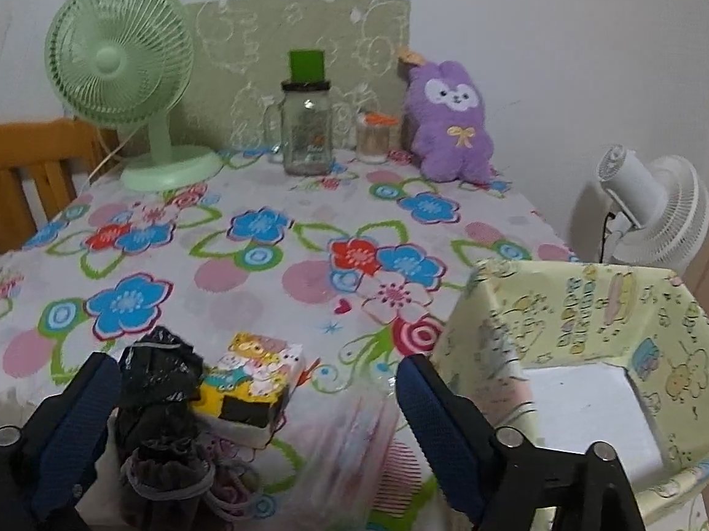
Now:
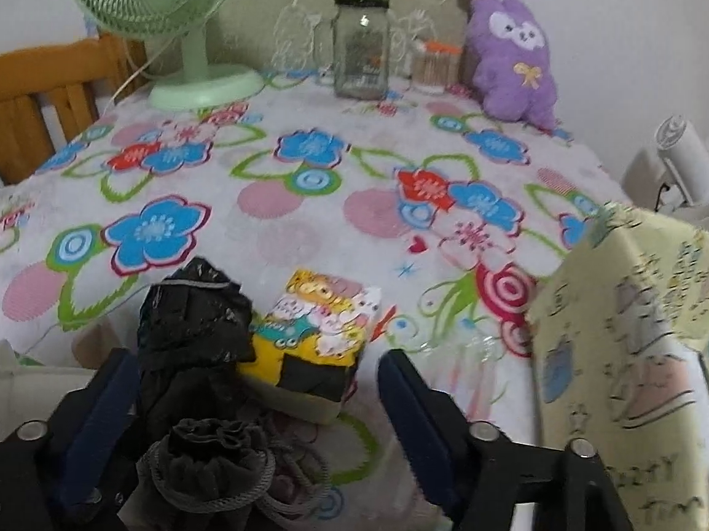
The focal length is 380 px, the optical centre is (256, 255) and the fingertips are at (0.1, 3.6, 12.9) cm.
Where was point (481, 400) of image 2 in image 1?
[383, 428]
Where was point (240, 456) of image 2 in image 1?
[187, 460]
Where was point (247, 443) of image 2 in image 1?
[193, 452]
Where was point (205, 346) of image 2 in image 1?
[164, 390]
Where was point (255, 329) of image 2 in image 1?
[204, 378]
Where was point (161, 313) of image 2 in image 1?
[133, 368]
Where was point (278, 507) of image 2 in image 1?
[223, 505]
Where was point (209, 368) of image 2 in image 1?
[166, 405]
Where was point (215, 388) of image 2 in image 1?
[172, 420]
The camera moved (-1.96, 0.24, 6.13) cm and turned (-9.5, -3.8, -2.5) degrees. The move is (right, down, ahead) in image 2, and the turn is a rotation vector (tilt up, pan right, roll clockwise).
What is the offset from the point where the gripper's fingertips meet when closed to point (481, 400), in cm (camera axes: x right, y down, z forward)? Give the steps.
Same point in image 1: (383, 428)
Lens distortion: too large to triangulate
Depth ≈ 14.4 cm
Right of the camera ≈ 10.4 cm
Down from the camera ≈ 6.7 cm
From the fingertips = (right, down, depth) - fingertips = (10.4, 6.7, 14.4) - (0.1, 3.6, 12.9) = (10.3, 3.1, 1.5) cm
Between the fingers? no
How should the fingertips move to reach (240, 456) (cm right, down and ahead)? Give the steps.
Same point in image 1: (187, 460)
Lens distortion: too large to triangulate
Depth ≈ 11.0 cm
Right of the camera ≈ -0.5 cm
Down from the camera ≈ 6.5 cm
From the fingertips = (right, down, depth) - fingertips = (-0.5, 6.5, 11.0) - (0.1, 3.6, 12.9) = (-0.6, 2.9, -1.9) cm
Between the fingers? no
